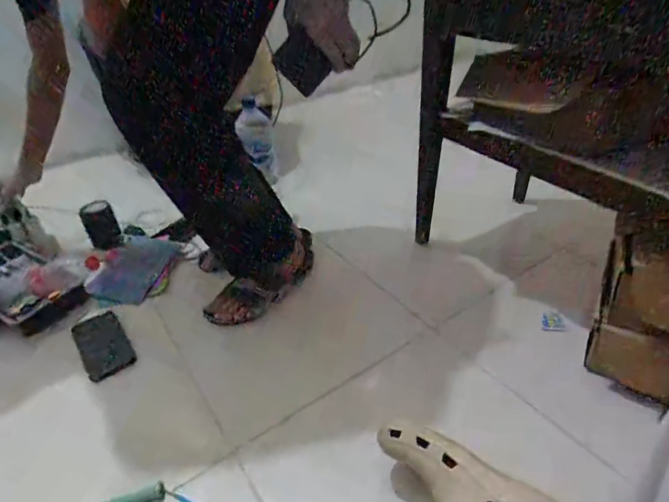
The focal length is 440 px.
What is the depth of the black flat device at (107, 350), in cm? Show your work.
Edge pixels: (89, 316), (117, 373)
Real size ≈ 11.8 cm
Apparent size = sqrt((117 - 89)^2 + (373 - 316)^2) = 64 px
Depth = focal length * real size / apparent size = 440 * 11.8 / 64 = 81.1 cm
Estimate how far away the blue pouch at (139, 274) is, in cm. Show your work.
Edge pixels: (85, 289), (182, 244)
Real size ≈ 24.9 cm
Apparent size = sqrt((182 - 85)^2 + (289 - 244)^2) = 107 px
Depth = focal length * real size / apparent size = 440 * 24.9 / 107 = 102.4 cm
